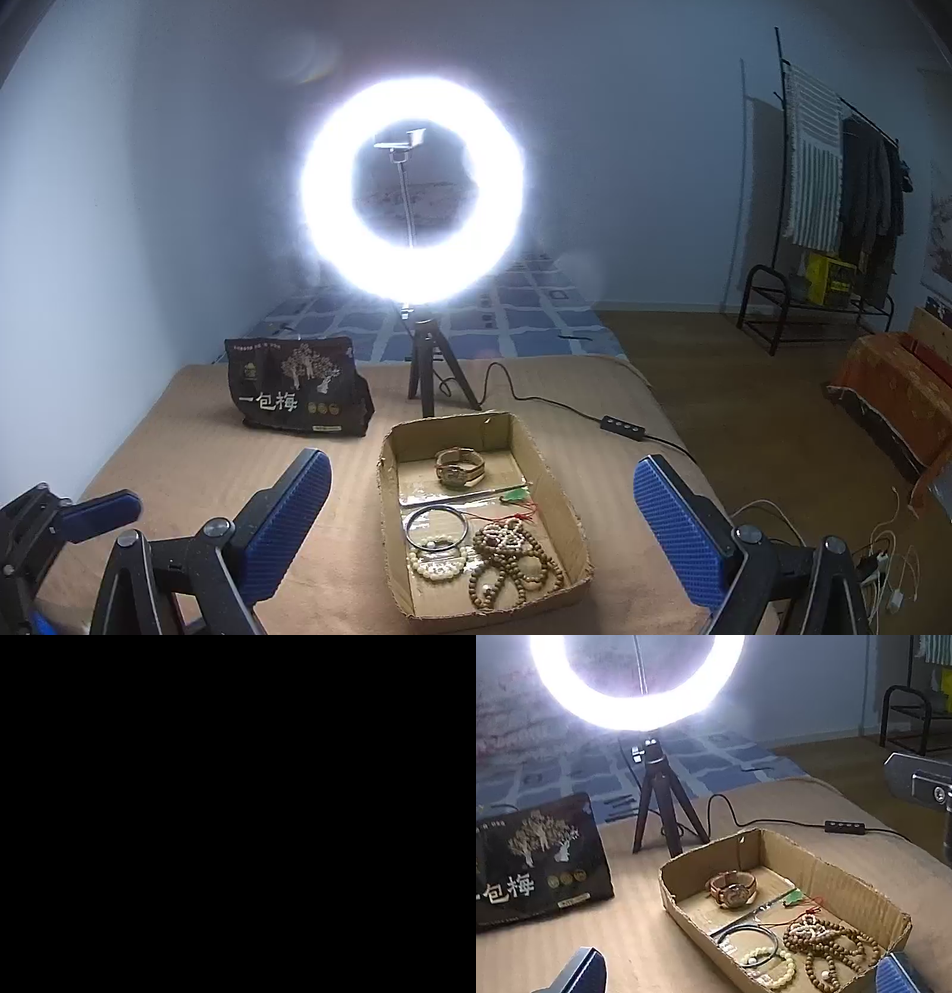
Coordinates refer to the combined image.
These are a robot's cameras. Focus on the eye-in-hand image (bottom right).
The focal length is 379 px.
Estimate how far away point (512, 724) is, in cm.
99.2
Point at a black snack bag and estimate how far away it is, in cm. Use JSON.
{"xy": [524, 863], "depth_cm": 44.8}
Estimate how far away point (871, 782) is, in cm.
167.0
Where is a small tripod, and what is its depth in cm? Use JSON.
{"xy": [669, 821], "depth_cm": 51.6}
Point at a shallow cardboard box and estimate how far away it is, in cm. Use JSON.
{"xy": [859, 894], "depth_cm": 41.9}
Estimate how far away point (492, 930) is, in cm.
44.6
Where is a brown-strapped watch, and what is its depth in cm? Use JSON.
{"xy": [731, 890], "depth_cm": 45.9}
